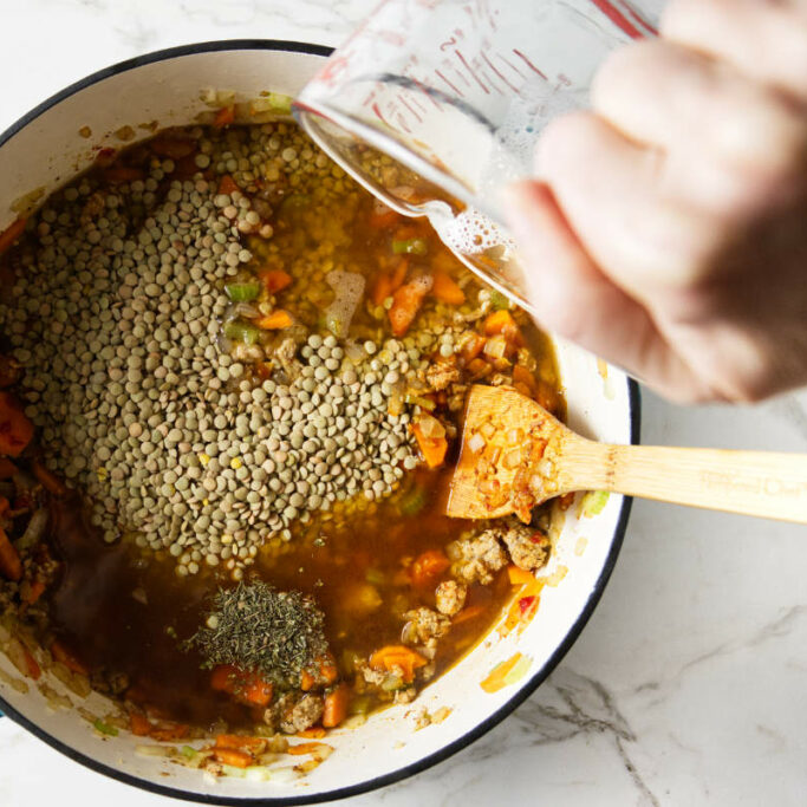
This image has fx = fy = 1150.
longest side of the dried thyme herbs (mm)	49
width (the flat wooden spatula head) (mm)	47
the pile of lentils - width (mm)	155
